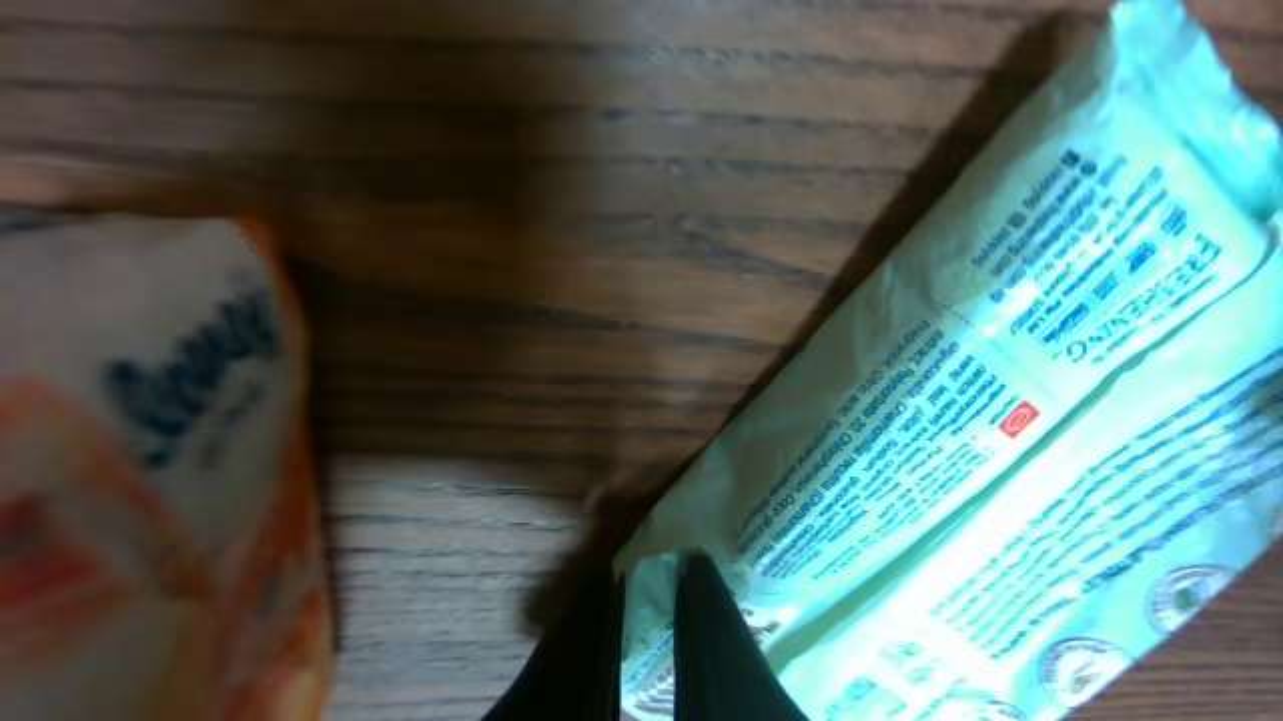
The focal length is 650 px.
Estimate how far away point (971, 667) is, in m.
0.101
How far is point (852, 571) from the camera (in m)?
0.094
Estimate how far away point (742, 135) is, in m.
0.089
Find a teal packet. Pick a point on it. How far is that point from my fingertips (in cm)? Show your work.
Where the fingertips would meet: pixel (636, 592), depth ≈ 9.5 cm
Teal packet: pixel (983, 499), depth ≈ 9.1 cm
Forward = object depth - fingertip depth = 9.1 - 9.5 = -0.4 cm
Right of the fingertips ≈ 4.9 cm
Down from the fingertips ≈ -1.4 cm
Distance = sqrt(forward^2 + right^2 + down^2) = sqrt((-0.4)^2 + 4.9^2 + (-1.4)^2) = 5.1 cm
